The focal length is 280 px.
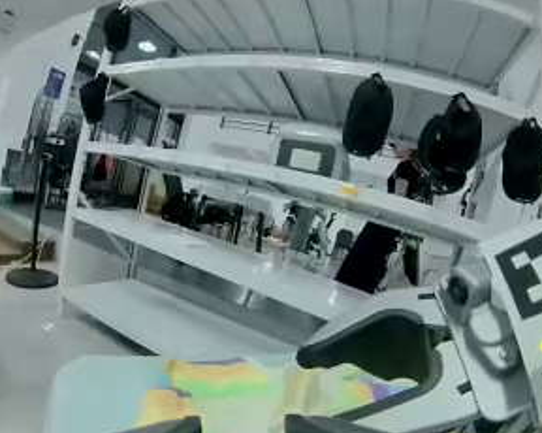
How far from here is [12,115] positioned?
2973 millimetres

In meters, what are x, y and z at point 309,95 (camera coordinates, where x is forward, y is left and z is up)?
(1.287, -0.177, 0.551)

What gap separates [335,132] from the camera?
1.159 meters

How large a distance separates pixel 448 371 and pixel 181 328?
1.428 meters

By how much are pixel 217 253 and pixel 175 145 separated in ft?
19.995

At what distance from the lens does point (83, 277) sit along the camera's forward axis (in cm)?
202.2

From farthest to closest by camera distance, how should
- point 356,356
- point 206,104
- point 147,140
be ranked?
point 147,140 > point 206,104 > point 356,356

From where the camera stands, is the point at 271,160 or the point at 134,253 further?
the point at 134,253

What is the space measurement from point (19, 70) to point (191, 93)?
11.711ft

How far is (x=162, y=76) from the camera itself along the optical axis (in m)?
1.313

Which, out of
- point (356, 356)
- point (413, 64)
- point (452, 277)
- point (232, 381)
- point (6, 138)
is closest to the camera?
point (452, 277)

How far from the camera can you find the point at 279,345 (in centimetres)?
146.8

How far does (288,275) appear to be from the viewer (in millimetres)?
1220

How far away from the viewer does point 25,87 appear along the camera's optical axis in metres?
3.118

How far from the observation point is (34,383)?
2.534ft

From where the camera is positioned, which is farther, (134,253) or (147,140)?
(147,140)

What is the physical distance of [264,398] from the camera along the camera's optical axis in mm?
276

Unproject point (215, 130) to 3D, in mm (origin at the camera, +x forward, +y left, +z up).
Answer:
(6569, 1248, 2015)

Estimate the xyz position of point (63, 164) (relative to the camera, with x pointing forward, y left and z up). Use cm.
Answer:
(402.4, 334.9, 100.4)

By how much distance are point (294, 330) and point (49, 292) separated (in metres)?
1.703

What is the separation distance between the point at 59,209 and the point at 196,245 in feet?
12.492

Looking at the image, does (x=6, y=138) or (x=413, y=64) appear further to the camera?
(x=6, y=138)

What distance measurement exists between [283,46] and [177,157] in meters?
1.012
